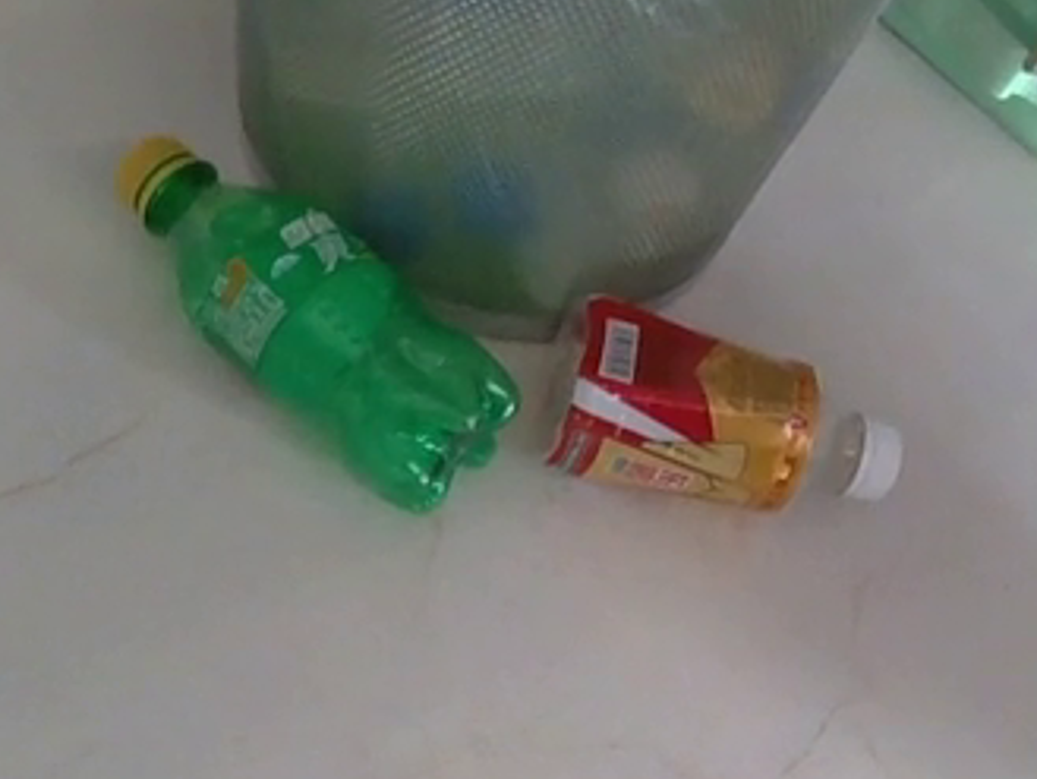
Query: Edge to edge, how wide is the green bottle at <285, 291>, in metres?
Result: about 0.056 m
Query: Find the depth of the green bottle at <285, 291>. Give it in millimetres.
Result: about 400 mm
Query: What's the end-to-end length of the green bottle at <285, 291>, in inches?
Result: about 6.4 in
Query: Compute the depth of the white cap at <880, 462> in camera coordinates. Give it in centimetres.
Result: about 46.3 cm
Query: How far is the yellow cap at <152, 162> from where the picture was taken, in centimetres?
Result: about 42.9 cm
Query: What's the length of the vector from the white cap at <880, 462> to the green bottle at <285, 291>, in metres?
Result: about 0.219 m
